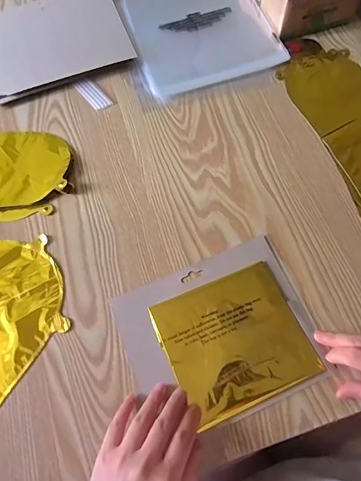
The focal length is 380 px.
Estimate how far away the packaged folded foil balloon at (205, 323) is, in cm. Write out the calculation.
Edges: (137, 385), (307, 313)
Real span ≈ 19.9 cm
Apparent span = √((307 - 137)² + (385 - 313)²) = 185 px
Depth = focal length × real span / apparent span = 380 × 19.9 / 185 = 40.9 cm
